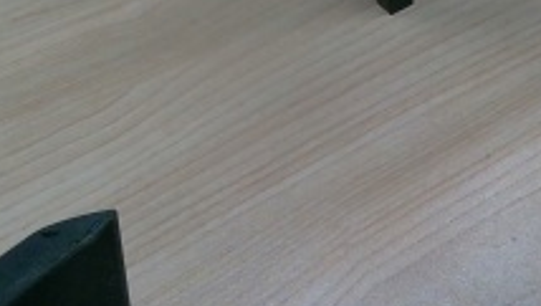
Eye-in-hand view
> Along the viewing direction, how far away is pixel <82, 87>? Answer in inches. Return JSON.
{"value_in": 9.3}
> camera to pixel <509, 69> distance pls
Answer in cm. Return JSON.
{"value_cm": 17.5}
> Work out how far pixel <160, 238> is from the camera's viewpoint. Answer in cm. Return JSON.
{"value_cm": 16.5}
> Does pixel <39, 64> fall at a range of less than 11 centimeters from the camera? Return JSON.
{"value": false}
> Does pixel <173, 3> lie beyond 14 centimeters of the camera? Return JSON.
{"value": true}
